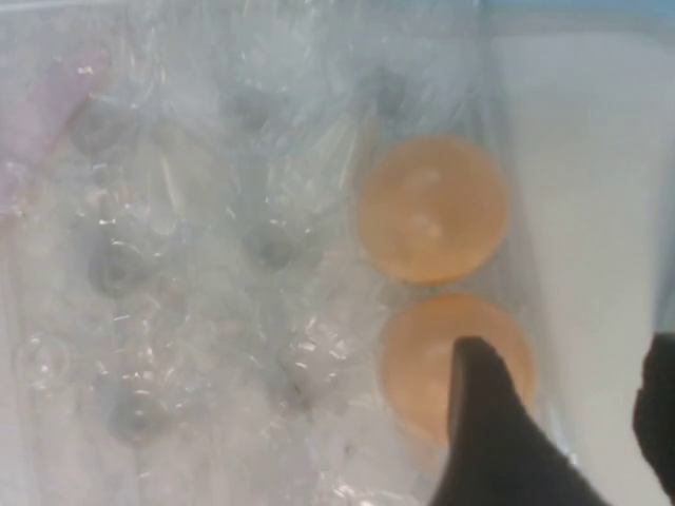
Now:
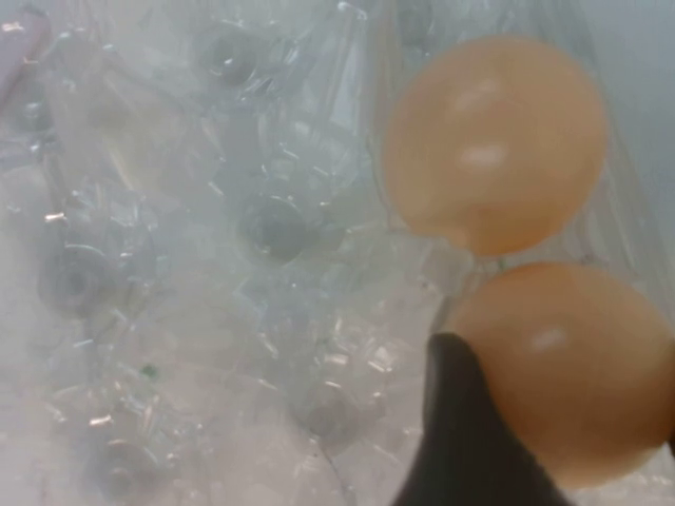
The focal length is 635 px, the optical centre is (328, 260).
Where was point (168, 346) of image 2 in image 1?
[178, 323]
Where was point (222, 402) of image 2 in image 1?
[218, 367]
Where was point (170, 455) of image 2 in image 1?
[179, 405]
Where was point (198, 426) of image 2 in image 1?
[200, 385]
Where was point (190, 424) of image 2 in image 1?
[193, 384]
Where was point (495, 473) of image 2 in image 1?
on the gripper
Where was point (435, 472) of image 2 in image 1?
on the gripper
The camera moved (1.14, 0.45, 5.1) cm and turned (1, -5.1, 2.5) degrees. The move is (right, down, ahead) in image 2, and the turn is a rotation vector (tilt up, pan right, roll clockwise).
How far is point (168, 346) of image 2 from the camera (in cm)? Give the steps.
Match in image 1: (178, 323)
Lens distortion: small
With the camera's turn undone = (178, 323) rotated by (-1, 5.1, -2.5) degrees = (239, 338)
Shift in x = 239 - 168 = 71 px
Pixels from centre = 239 - 328 = -89 px
Depth = (focal length × move right - pixels from centre × move ahead) / shift = (635 × 1.14 - (-89) × 5.1) / 71 = (723.9 - (-453.9)) / 71 = 1177.8 / 71 = 16.6 cm
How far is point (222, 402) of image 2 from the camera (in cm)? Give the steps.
Match in image 1: (218, 367)
Lens distortion: small
With the camera's turn undone = (218, 367) rotated by (-1, 5.1, -2.5) degrees = (280, 381)
Shift in x = 280 - 222 = 58 px
Pixels from centre = 280 - 328 = -48 px
Depth = (focal length × move right - pixels from centre × move ahead) / shift = (635 × 1.14 - (-48) × 5.1) / 58 = (723.9 - (-244.8)) / 58 = 968.7 / 58 = 16.7 cm
